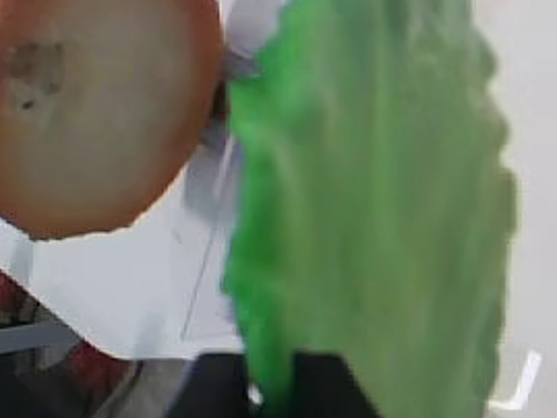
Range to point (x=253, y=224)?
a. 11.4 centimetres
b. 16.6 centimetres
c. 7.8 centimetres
a.
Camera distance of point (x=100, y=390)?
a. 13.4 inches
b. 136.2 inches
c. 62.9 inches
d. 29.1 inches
c.
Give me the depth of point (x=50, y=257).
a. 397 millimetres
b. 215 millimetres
a.
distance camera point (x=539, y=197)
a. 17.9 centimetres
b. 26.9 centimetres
b.
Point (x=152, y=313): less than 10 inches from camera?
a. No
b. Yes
a.
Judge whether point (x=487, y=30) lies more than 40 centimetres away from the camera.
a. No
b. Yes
a.
